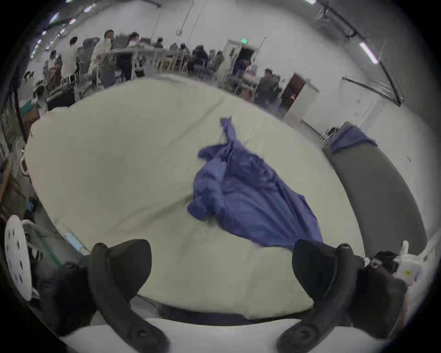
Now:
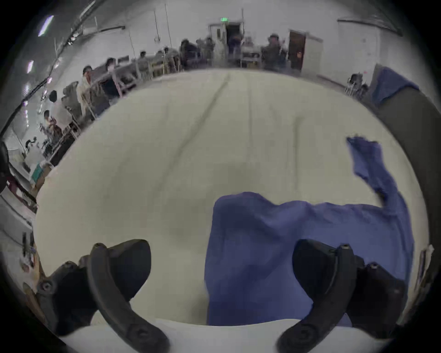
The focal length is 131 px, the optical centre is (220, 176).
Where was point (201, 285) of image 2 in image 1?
[190, 180]
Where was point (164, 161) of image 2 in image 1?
[178, 134]
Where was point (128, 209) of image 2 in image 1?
[156, 147]
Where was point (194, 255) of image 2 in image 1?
[189, 169]
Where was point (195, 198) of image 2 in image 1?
[192, 152]
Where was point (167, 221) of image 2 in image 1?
[178, 156]
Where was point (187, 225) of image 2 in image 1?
[188, 159]
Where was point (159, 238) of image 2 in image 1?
[173, 160]
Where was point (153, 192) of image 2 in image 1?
[172, 144]
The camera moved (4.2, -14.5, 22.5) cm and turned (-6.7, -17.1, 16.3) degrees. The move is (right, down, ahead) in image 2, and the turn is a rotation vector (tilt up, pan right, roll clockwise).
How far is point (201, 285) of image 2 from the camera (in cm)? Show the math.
In image 1: (190, 180)
Lens distortion: too large to triangulate
Estimated depth ≈ 11.3 cm
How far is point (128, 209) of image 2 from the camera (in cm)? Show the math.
In image 1: (156, 147)
Lens distortion: too large to triangulate
Estimated depth ≈ 17.3 cm
